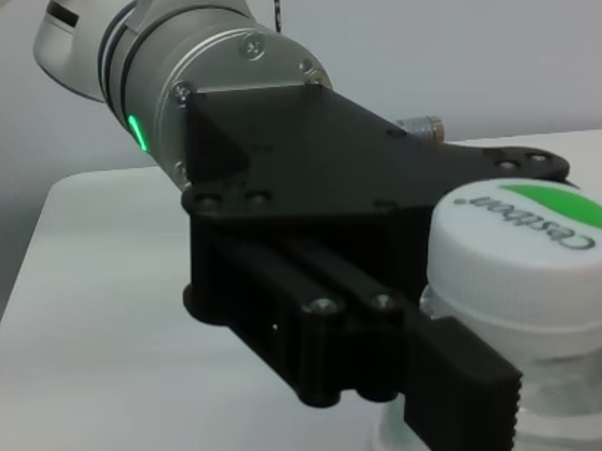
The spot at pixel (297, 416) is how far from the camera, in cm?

44.9 centimeters from the camera.

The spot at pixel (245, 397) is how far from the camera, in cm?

46.3 centimeters from the camera.

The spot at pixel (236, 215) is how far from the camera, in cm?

19.3 centimeters from the camera.

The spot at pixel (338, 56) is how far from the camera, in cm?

70.9 centimeters from the camera.

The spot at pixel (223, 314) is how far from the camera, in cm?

20.1 centimeters from the camera.

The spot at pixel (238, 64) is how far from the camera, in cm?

28.1 centimeters from the camera.

